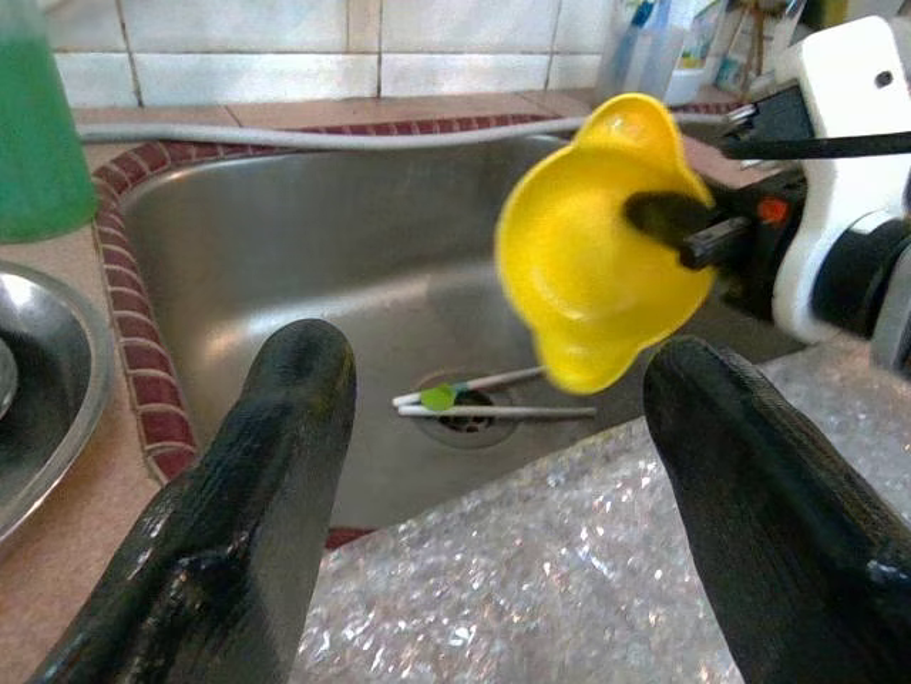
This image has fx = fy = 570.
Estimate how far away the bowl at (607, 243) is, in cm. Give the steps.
Actual size: about 10.5 cm
Edge pixels: (539, 163), (678, 327)
Apparent size = sqrt((678 - 539)^2 + (327 - 163)^2) = 215 px
Depth = focal length * actual size / apparent size = 570 * 10.5 / 215 = 27.8 cm
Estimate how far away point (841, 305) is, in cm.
20.9
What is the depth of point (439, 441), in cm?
42.5
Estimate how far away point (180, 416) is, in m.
0.203
